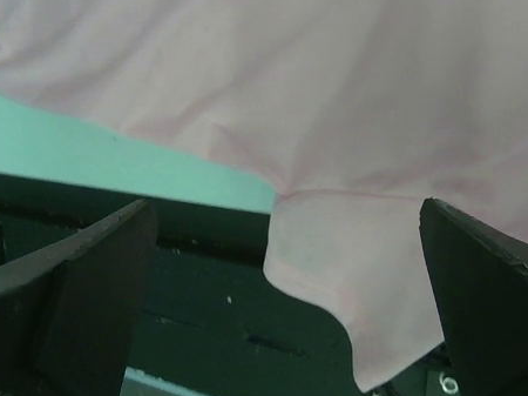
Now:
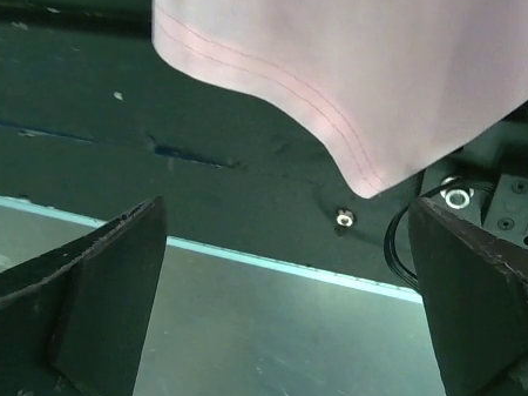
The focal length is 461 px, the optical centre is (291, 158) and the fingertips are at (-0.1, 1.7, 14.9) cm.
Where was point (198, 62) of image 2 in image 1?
[289, 285]
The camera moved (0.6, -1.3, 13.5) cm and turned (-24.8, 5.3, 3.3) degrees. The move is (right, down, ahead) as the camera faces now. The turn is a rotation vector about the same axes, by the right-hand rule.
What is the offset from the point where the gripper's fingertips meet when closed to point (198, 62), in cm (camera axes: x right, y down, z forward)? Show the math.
In image 1: (289, 285)
Lens distortion: small
Without the rotation = (289, 285) rotated by (24.8, -5.3, -3.3) degrees = (248, 83)
Parallax in x = 248 - 198 = 50 px
Pixels from centre = 248 - 291 = -43 px
Depth = (focal length · move right - pixels from centre · move ahead) / parallax = (461 · 0.6 - (-43) · 13.5) / 50 = (276.6 - (-580.5)) / 50 = 857.1 / 50 = 17.1 cm
Right of the camera = (x - centre x) · depth / focal length = (198 - 291) · 17.1 / 461 = -3.4 cm
Down from the camera = (y - centre y) · depth / focal length = (62 - 158) · 17.1 / 461 = -3.6 cm
Offset = (right, down, depth) - fingertips = (-3.4, -3.6, 17.1) - (-0.1, 1.7, 14.9) = (-3.3, -5.3, 2.2) cm
Between the fingers? no
